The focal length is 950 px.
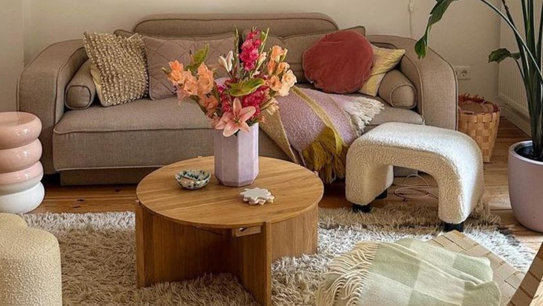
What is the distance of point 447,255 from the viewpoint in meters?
2.88

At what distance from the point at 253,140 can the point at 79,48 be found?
1.88 meters

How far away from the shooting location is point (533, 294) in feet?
7.15

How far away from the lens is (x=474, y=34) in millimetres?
5835

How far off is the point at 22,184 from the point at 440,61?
6.98 feet

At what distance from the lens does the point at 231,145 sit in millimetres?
3497

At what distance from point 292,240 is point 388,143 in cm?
70

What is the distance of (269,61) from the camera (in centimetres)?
339

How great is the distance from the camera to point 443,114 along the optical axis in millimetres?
4634

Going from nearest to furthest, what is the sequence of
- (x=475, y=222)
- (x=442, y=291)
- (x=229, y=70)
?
(x=442, y=291) → (x=229, y=70) → (x=475, y=222)

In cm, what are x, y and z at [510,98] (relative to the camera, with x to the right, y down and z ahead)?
(144, -33, 569)

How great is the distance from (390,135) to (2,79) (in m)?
2.41

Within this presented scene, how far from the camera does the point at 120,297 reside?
3419 mm

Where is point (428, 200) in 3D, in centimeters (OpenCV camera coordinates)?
(75, 23, 451)

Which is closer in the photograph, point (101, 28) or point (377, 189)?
point (377, 189)

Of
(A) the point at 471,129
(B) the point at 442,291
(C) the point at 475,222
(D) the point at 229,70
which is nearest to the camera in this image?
(B) the point at 442,291

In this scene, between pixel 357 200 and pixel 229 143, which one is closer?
pixel 229 143

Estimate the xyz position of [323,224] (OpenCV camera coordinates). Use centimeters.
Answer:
(23, 31, 415)

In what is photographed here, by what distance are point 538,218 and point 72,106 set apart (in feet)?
7.40

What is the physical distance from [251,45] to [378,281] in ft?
3.40

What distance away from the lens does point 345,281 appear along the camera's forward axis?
2683 millimetres

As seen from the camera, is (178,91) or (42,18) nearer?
(178,91)

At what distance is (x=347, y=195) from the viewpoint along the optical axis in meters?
4.29
